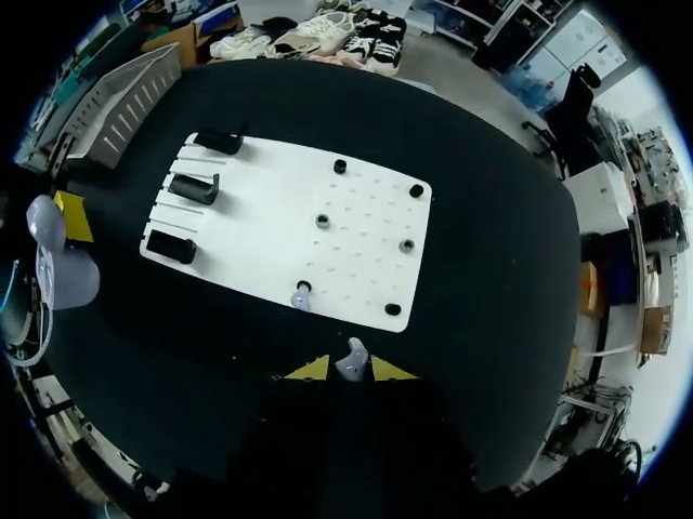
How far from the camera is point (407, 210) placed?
0.720ft

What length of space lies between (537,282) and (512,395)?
0.544ft

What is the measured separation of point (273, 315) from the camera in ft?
0.650

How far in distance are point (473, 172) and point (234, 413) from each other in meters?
0.403

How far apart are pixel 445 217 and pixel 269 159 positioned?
7.83 inches

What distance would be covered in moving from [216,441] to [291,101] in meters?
0.424

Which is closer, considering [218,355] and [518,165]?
[218,355]

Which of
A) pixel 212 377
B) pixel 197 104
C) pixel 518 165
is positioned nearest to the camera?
pixel 212 377

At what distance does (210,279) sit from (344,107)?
25.1cm

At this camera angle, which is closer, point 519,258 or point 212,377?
point 212,377

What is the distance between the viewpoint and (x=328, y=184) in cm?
21.0

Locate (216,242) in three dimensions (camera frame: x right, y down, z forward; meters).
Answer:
(-0.128, -0.027, 0.189)

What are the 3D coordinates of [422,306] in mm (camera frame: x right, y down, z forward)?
(71, 35, 218)

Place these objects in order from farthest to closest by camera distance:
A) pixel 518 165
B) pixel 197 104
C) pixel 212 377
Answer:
pixel 518 165
pixel 197 104
pixel 212 377

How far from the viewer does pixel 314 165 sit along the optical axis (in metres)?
0.210

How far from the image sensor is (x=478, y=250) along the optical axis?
0.774ft

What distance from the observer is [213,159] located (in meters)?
0.195

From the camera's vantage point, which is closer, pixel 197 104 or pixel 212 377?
pixel 212 377

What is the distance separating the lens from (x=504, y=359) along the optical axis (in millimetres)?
229

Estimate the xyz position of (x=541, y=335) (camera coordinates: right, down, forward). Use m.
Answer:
(0.286, 0.097, 0.244)

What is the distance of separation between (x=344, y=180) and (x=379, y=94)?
0.163 meters

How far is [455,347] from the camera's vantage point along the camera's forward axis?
220mm

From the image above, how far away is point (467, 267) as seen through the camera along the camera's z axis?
9.09 inches
